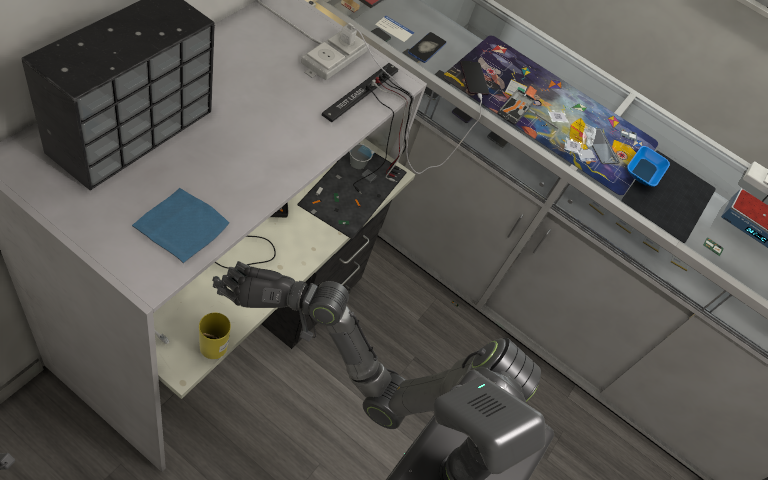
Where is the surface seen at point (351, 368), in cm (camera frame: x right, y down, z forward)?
(-7.5, 29.8, 160.7)

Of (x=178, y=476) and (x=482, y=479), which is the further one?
(x=178, y=476)

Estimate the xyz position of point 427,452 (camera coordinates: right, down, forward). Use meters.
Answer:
(0.070, 0.342, 1.116)

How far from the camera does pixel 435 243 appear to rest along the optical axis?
2939 mm

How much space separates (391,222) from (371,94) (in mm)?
1034

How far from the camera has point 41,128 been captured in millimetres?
1602

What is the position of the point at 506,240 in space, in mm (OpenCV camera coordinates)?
(471, 2, 2672)

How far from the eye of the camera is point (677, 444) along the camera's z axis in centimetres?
278.1

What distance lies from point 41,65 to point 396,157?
4.024 ft

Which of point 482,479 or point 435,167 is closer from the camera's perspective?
point 482,479

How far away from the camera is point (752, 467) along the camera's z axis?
8.555 feet

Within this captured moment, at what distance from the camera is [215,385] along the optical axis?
261.9cm

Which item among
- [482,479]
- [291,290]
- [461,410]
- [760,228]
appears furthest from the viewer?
[760,228]

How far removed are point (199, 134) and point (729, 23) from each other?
2692 millimetres

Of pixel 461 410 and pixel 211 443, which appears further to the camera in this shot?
pixel 211 443

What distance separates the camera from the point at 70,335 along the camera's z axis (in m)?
2.020

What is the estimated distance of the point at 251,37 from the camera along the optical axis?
6.855 ft

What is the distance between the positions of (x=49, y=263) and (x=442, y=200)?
1499mm

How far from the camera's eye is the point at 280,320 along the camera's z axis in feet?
8.789

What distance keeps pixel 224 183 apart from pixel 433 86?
3.128ft

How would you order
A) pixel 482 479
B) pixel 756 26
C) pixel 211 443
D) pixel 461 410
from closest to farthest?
pixel 461 410
pixel 482 479
pixel 211 443
pixel 756 26

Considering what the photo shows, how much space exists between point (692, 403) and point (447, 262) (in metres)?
1.087

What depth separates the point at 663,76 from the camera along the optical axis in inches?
143.42
